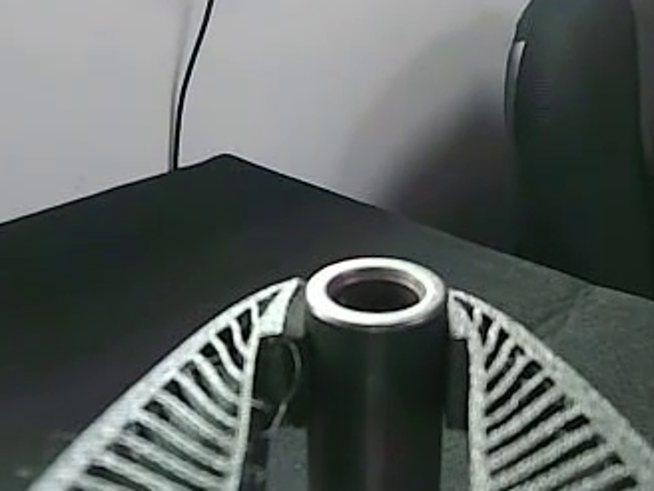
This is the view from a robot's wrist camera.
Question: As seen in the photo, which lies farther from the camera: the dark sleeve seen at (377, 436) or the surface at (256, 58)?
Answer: The surface at (256, 58) sits farther back.

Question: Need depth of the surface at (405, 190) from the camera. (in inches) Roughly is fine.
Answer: Looks like 33 in.

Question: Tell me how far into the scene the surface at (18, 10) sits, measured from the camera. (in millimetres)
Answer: Close to 524 mm.

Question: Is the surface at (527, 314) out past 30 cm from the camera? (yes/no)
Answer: yes

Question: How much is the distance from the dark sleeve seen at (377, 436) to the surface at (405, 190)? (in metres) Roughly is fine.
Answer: ~0.73 m

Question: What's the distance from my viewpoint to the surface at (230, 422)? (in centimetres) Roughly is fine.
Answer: It's roughly 10 cm from the lens.

